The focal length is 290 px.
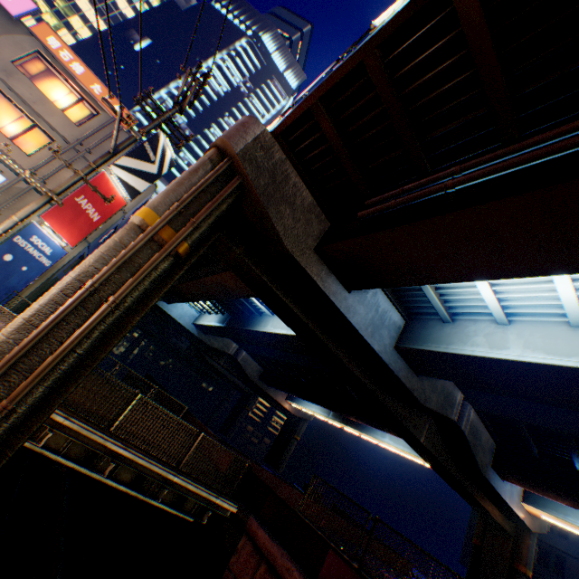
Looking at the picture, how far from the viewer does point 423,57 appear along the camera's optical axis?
224 inches

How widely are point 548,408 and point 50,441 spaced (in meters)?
20.0

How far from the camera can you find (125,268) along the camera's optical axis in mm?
6852

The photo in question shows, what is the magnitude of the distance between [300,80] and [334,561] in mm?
76790

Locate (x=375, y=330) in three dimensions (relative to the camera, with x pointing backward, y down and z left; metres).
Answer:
(-11.05, 1.57, -3.30)

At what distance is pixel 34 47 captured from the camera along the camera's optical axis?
15117 mm

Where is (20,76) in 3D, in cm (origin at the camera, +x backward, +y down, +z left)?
(-1472, -1083, 1368)

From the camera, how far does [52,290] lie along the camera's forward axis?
6152 mm

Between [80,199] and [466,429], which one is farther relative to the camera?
[80,199]

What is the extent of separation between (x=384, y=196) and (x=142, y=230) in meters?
6.32

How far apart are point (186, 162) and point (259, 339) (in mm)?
38135

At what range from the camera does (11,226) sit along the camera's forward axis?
688 centimetres

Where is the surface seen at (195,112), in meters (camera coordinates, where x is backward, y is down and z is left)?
(-49.00, -29.94, 15.85)

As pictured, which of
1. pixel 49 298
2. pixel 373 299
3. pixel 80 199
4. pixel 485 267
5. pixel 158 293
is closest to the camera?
pixel 49 298

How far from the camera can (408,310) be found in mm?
11930

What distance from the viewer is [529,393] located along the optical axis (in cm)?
930

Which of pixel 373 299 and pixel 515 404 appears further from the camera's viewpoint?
pixel 515 404

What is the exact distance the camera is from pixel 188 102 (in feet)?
29.6

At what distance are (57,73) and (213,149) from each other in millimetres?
15340

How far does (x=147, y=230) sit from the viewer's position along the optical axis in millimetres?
6906

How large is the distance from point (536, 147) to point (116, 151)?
9909 mm

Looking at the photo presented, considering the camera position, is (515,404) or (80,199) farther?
(80,199)

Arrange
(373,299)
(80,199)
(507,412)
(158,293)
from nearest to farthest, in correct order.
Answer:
(158,293) → (373,299) → (507,412) → (80,199)
